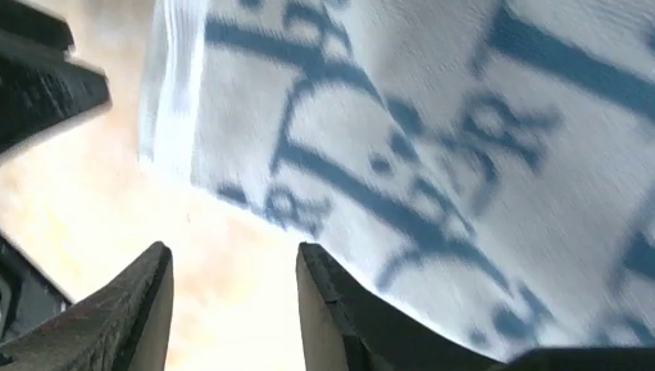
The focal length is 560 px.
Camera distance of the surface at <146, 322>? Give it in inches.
3.9 in

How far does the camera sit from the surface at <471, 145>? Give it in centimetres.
15.5 cm

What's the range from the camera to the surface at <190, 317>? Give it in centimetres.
27.7 cm

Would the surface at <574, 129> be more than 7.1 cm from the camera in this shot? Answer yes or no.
Yes

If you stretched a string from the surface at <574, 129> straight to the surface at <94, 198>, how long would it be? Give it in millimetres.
223 mm

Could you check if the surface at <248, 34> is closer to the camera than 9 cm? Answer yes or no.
No

